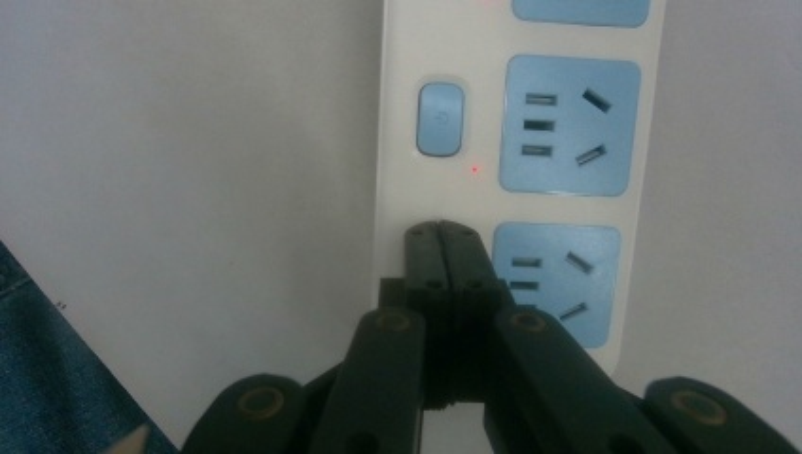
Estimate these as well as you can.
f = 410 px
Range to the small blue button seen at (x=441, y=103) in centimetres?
10.3

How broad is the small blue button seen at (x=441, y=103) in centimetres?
1.1

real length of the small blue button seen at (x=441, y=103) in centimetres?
1.8

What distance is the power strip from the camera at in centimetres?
10.3

